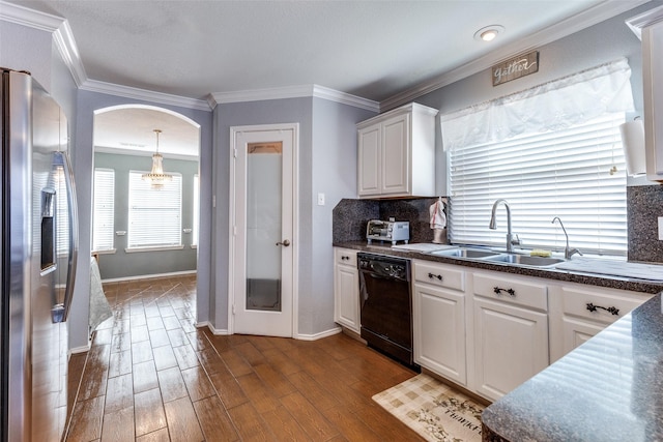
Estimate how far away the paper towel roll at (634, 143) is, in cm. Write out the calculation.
Edge pixels: (630, 120), (638, 175)
Actual size: about 29.2 cm
Size in pixels = sqrt((638 - 630)^2 + (175 - 120)^2) = 56 px
Focal length: about 310 px
Distance = focal length * actual size / size in pixels = 310 * 29.2 / 56 = 161.6 cm
